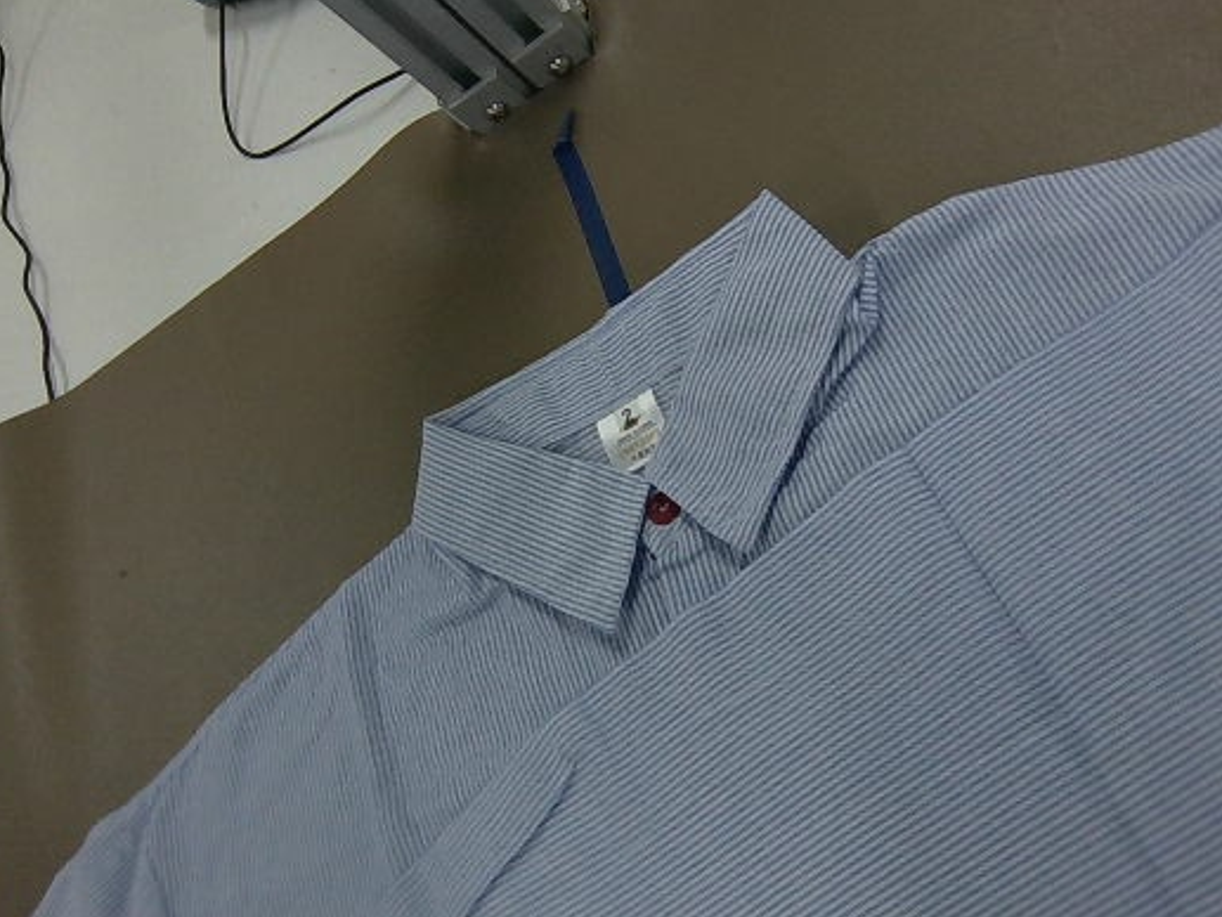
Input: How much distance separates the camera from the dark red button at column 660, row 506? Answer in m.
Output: 0.378 m.
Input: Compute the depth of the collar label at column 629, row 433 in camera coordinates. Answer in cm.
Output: 39.5 cm.
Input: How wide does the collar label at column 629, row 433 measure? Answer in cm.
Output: 2.4 cm.
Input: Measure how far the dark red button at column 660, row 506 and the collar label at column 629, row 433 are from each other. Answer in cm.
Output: 3.3 cm.
